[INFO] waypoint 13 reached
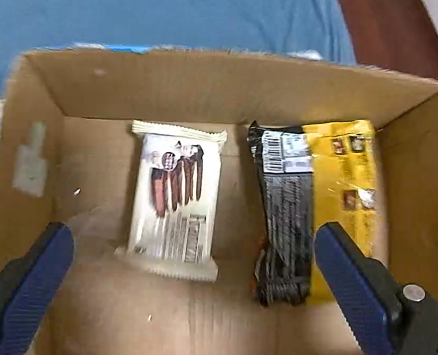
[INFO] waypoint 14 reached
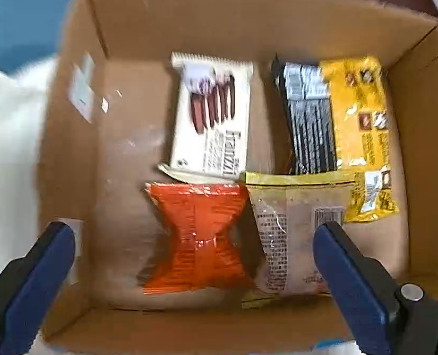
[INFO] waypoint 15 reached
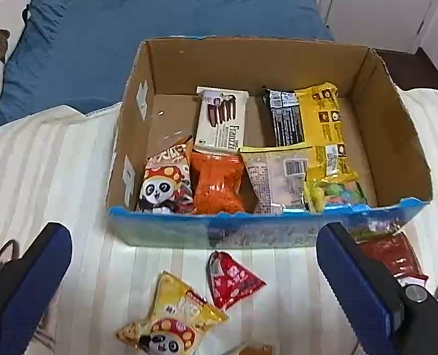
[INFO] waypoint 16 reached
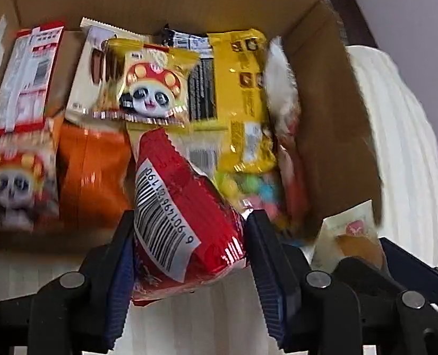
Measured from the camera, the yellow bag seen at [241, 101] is 30.7 centimetres away.
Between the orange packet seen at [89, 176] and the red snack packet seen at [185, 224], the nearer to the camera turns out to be the red snack packet.
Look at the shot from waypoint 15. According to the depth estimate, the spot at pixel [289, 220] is 28.5 centimetres from the camera.
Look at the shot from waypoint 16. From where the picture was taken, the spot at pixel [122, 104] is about 24.1 centimetres away.
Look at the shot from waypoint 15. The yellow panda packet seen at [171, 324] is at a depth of 31.3 centimetres.
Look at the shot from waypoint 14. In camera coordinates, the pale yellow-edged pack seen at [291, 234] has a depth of 24.4 centimetres.
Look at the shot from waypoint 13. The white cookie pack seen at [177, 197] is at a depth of 24.0 centimetres.
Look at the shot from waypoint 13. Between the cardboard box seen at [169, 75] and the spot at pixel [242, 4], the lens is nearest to the cardboard box seen at [169, 75].
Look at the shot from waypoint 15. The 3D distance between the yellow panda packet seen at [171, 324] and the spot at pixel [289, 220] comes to 16.2 centimetres.
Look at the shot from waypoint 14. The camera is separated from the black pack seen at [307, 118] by 27.4 centimetres.
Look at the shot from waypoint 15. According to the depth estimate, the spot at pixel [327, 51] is 41.4 centimetres from the camera.
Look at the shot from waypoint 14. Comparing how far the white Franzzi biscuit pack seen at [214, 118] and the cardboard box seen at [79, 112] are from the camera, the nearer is the cardboard box.
